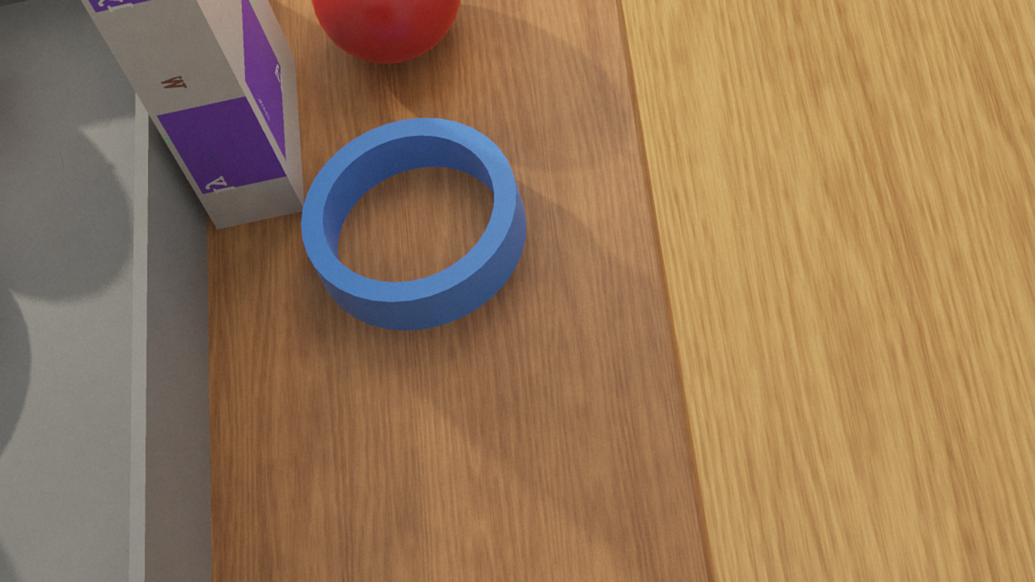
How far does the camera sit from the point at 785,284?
1499mm

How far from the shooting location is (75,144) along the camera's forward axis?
0.872 metres

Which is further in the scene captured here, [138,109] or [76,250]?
[76,250]

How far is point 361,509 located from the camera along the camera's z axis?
744mm

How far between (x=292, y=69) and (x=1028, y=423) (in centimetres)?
75.3

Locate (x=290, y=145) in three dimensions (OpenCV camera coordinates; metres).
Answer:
(-0.102, -0.065, 0.826)

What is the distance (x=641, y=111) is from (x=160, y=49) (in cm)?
92.9

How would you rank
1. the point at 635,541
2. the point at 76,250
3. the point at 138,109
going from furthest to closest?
the point at 76,250 → the point at 138,109 → the point at 635,541

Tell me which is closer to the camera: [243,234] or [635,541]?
[635,541]

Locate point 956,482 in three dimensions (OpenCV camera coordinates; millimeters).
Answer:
(331, 145, 1380)

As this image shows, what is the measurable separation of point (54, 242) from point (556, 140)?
0.773 feet

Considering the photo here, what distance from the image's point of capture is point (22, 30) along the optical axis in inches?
36.13

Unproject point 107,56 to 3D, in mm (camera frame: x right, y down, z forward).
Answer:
(-200, -115, 897)

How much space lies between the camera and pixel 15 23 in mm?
921

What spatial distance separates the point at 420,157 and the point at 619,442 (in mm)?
170

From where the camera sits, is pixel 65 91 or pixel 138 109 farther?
pixel 65 91

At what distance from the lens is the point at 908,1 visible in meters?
1.626

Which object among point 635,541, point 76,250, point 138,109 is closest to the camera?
point 635,541

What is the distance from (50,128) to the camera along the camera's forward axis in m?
0.880

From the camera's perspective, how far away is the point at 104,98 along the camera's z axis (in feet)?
2.898

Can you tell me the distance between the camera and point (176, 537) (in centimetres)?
70.6

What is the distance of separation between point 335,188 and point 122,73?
0.499 ft

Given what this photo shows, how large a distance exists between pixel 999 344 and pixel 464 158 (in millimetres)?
747
